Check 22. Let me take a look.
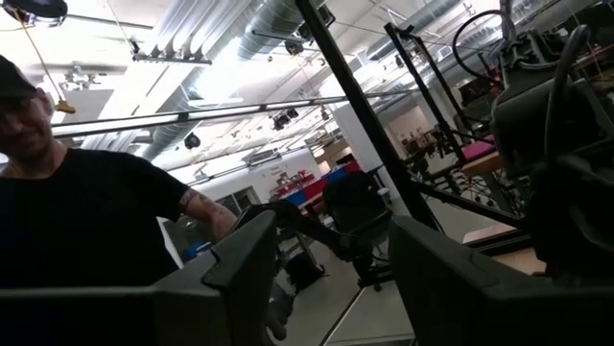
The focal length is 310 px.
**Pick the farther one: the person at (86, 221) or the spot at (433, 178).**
the spot at (433, 178)

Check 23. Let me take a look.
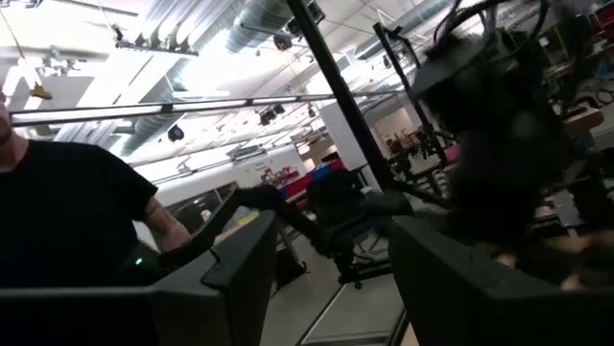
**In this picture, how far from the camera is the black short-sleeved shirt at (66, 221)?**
0.6 m

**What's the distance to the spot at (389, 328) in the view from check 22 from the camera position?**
2.2 m

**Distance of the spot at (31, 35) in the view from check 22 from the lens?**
2.3 m

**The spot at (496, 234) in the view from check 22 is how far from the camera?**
0.8 m

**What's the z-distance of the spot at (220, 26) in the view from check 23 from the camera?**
2.8 m

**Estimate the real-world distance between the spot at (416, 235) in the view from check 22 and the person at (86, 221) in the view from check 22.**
0.8 m

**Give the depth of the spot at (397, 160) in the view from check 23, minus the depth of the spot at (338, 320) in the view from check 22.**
-0.7 m

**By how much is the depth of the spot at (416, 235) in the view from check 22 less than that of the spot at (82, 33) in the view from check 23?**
2.5 m

